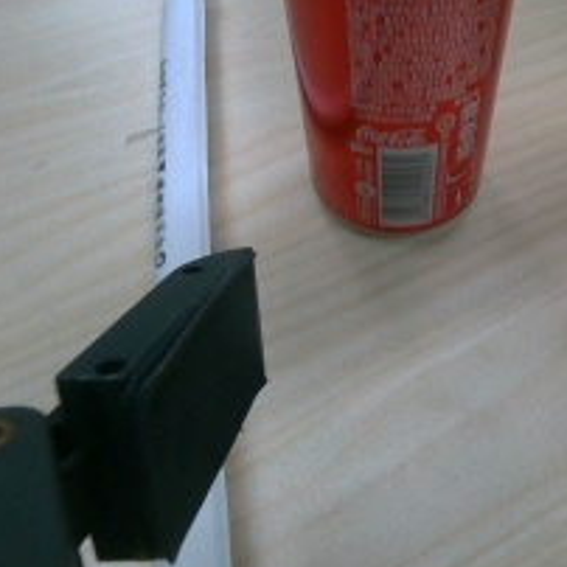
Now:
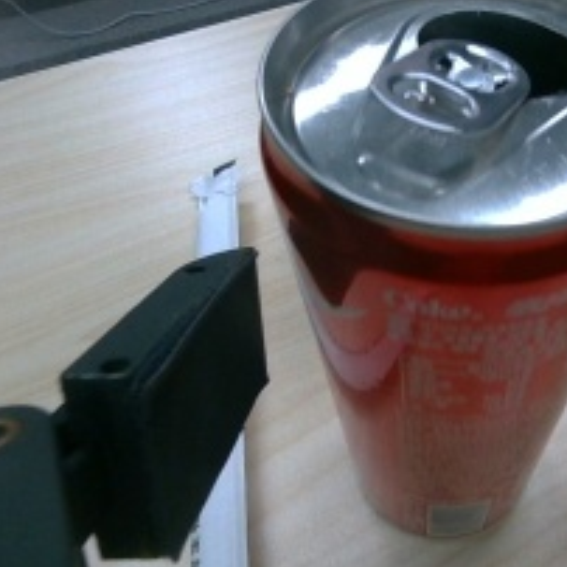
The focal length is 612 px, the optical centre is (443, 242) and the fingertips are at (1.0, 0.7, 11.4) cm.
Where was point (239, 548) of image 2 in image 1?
[203, 231]
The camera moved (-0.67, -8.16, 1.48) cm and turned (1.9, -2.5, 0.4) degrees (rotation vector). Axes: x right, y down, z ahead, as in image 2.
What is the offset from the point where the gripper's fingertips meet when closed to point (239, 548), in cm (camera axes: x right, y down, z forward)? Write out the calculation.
In image 1: (203, 231)
Lens distortion: small
With the camera's turn undone = (203, 231) rotated by (-1.9, 2.5, -0.4) degrees = (233, 253)
Shift in y = 253 − 548 = -295 px
Pixels from centre = 253 − 242 = 11 px
Depth = (focal length × move down − pixels from centre × move ahead) ÷ shift = (612 × (-8.16) − 11 × 1.48) ÷ (-295) = (-4993.92 − 16.28) ÷ (-295) = -5010.2 ÷ (-295) = 17.0 cm
Right of the camera = (x − centre x) × depth ÷ focal length = (239 − 443) × 17.0 ÷ 612 = -5.7 cm
Down from the camera = (y − centre y) × depth ÷ focal length = (548 − 242) × 17.0 ÷ 612 = 8.5 cm
Offset = (right, down, depth) − fingertips = (-5.7, 8.5, 17.0) − (1.0, 0.7, 11.4) = (-6.7, 7.8, 5.6) cm
Between the fingers? no
